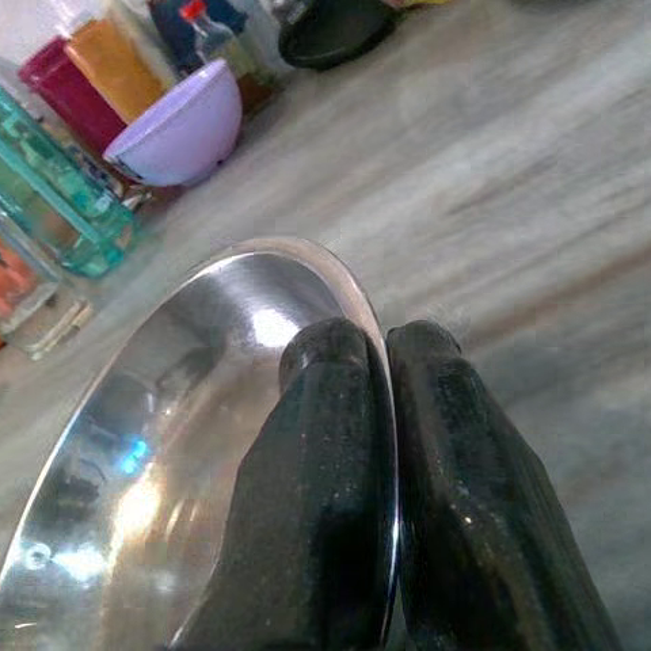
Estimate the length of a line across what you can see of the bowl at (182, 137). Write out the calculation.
Real size ≈ 10.8 cm
Edges: (135, 178), (237, 92)
Size in pixels = √((237 − 135)² + (178 − 92)²) = 133 px
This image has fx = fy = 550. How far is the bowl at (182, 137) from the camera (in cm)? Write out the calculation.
Distance from the camera = focal length × real size ÷ size in pixels = 550 × 10.8 ÷ 133 = 44.7 cm
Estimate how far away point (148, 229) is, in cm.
43.0
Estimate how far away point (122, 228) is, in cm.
43.1
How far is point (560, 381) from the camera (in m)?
0.118
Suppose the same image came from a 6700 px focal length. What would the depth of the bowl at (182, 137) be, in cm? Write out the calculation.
Distance from the camera = focal length × real size ÷ size in pixels = 6700 × 10.8 ÷ 133 = 544.1 cm
